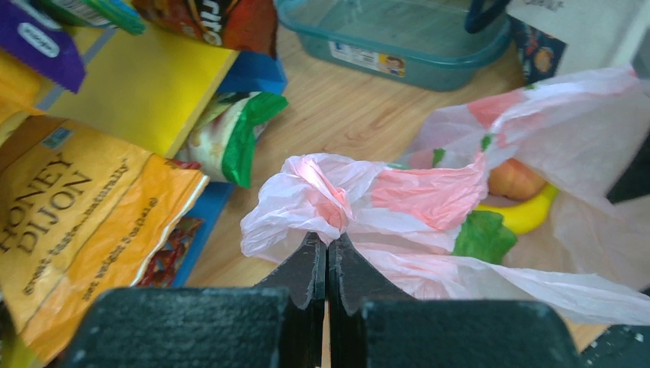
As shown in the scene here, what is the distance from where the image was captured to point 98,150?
0.295 m

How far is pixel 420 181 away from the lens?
0.176m

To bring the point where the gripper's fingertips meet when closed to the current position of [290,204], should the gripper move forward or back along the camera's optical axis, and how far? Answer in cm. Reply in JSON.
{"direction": "back", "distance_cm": 2.9}

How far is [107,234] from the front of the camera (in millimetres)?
268

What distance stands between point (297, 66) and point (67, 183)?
405 mm

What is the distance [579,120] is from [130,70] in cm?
50.1

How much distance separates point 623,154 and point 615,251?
8.9 centimetres

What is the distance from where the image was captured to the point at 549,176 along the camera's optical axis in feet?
1.052

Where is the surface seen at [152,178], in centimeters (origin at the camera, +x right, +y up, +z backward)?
(-15.5, 0.8, -28.7)

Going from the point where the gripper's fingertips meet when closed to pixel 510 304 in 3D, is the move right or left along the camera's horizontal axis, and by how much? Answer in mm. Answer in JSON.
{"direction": "right", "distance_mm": 20}

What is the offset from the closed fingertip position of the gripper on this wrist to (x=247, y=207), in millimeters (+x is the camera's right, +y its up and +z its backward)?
(-115, -11, -317)

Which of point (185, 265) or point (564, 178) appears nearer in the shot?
point (564, 178)

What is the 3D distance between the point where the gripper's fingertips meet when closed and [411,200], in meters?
0.052

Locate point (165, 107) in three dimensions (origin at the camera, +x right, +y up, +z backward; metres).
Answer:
(-0.191, 0.092, -0.379)

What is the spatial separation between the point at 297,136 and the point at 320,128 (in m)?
0.036

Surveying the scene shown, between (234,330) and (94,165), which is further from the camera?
(94,165)

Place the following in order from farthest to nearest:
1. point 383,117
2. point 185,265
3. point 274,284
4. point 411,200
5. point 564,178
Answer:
point 383,117 → point 185,265 → point 564,178 → point 411,200 → point 274,284

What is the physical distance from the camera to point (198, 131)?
39.9cm

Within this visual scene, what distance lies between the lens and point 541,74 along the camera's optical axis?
15.26 inches

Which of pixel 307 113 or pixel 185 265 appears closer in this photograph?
pixel 185 265

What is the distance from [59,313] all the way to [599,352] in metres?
0.484

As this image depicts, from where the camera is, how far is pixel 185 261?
0.425 m

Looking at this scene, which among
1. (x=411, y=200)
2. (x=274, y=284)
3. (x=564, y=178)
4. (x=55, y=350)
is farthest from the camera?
(x=564, y=178)

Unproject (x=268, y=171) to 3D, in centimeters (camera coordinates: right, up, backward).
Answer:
(-9.2, 2.3, -48.9)

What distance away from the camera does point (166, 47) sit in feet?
1.409

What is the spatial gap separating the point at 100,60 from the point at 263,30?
236 millimetres

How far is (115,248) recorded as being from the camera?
26.4 centimetres
